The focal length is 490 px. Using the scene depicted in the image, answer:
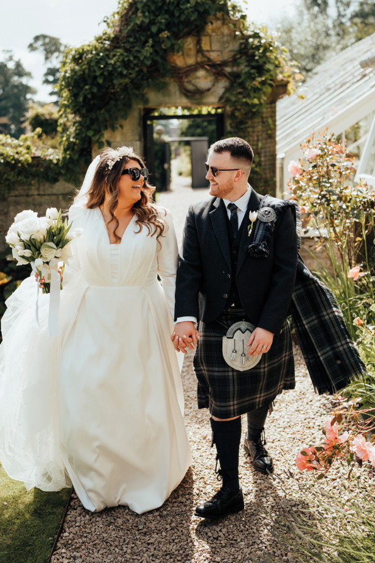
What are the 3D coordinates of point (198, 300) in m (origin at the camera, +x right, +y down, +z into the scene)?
(0.06, 0.11, 2.89)

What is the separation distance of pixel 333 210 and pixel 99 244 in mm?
2809

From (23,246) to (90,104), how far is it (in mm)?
4809

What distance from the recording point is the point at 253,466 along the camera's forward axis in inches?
128

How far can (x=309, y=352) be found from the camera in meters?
2.95

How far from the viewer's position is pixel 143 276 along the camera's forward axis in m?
3.00

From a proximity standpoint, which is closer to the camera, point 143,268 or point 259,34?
point 143,268

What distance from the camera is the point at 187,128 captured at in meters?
25.2

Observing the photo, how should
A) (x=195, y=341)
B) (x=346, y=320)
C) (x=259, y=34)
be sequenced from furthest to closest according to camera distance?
1. (x=259, y=34)
2. (x=346, y=320)
3. (x=195, y=341)

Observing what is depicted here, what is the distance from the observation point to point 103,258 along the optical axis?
2909 mm

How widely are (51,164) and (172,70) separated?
225 cm

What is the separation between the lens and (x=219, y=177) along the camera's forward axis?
2619 millimetres

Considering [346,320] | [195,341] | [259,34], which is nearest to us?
[195,341]

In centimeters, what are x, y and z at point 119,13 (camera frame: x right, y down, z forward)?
(-94, -370, 686)

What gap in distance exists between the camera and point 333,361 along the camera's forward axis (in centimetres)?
286

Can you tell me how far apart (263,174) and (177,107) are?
5.54 feet

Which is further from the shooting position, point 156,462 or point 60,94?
point 60,94

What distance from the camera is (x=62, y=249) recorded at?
2.89m

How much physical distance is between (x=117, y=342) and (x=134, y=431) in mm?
536

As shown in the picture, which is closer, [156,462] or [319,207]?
[156,462]

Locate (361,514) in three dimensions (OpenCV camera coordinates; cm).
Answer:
(77, 103, 217)

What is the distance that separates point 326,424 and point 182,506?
1.18 metres

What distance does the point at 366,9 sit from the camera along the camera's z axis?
41.4 meters
